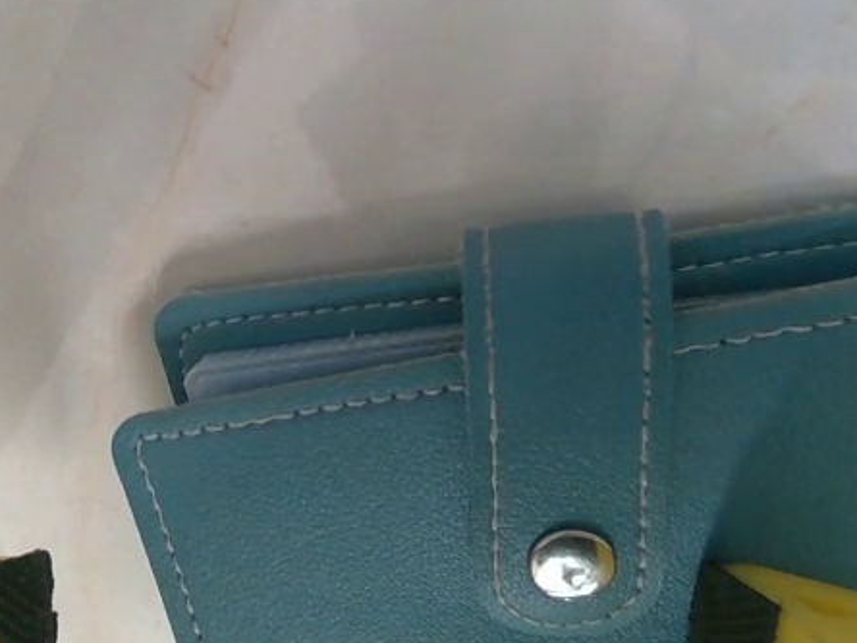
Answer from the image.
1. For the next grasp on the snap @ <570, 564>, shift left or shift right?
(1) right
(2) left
(1)
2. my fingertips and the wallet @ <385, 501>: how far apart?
13mm
